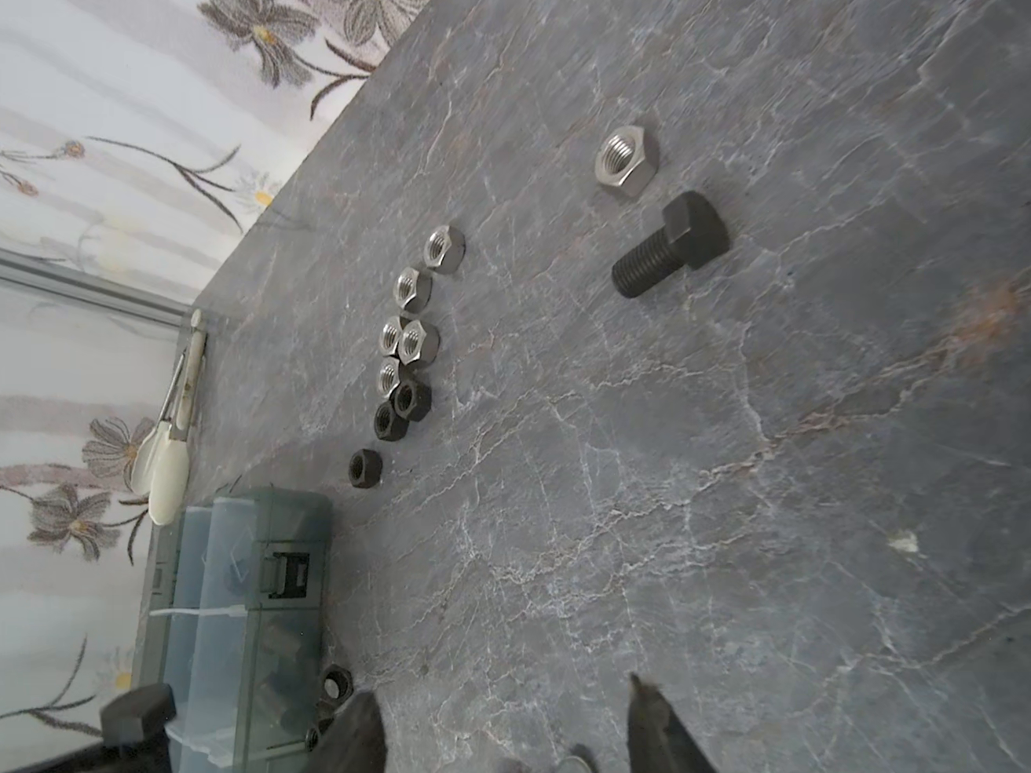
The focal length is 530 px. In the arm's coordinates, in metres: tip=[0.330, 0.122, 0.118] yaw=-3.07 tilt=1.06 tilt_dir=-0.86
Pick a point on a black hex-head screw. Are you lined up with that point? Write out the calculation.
Black hex-head screw: pixel (689, 243)
Spot straight below the gripper: (750, 667)
Error right in the picture ~ 0.008 m (as if seen from straight overhead; perspective puts the point's pixel left of the landing spot)
Error up in the picture ~ 0.128 m
Picture right, in the arm's axes = (cos(yaw), sin(yaw)) = (cos(-3.07), sin(-3.07)) = (-0.997, -0.072)
Picture up, in the arm's axes = (-sin(yaw), cos(yaw)) = (0.072, -0.997)
Move = error right * picture right + error up * picture up = 0.008 * (-0.997, -0.072) + 0.128 * (0.072, -0.997) = (0.001, -0.128) m
Goal = tip + move = (0.330, 0.122) + (0.001, -0.128) = (0.331, -0.006) m
Length of the move = sqrt(0.001**2 + (-0.128)**2) = 0.128 m
Lined up (within 0.02 m)? 0.128 >= 0.02, so no
